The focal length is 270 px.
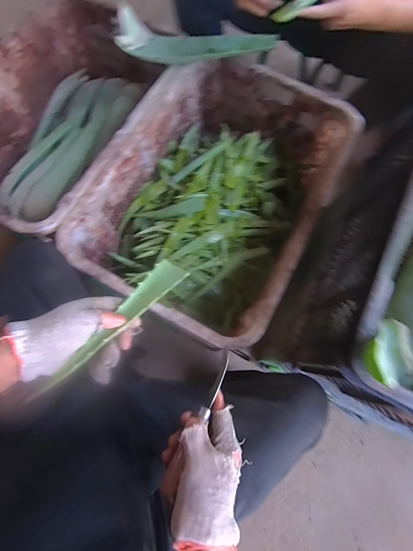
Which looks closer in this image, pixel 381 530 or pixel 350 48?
pixel 381 530

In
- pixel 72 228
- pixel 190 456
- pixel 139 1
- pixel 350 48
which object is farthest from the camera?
pixel 139 1

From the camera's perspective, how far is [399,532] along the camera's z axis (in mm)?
742

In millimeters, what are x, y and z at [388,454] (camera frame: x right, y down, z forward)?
(537, 526, 789)

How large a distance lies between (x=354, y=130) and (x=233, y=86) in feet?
1.253

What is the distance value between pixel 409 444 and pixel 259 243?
0.774m

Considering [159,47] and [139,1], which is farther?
[139,1]

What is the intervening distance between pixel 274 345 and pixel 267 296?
259 mm

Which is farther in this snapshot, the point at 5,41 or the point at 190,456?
the point at 5,41

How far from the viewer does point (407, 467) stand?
2.602 feet

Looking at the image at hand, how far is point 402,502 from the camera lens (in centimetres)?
75.7

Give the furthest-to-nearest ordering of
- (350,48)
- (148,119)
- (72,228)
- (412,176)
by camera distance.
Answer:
(350,48) > (148,119) > (72,228) > (412,176)

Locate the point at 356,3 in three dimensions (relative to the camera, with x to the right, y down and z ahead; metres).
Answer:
(0.260, -0.472, 0.465)

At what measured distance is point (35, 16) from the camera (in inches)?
30.43

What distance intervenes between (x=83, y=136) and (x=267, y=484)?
1011mm

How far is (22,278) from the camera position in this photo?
1.707ft

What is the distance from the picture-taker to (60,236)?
0.569 meters

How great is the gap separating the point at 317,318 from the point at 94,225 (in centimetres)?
53.8

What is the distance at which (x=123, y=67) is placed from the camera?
36.37 inches

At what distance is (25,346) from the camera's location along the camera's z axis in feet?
0.886

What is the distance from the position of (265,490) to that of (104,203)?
64.0cm

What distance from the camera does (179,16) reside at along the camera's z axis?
0.780 m

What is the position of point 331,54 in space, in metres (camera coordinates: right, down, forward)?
(0.418, -0.741, 0.897)
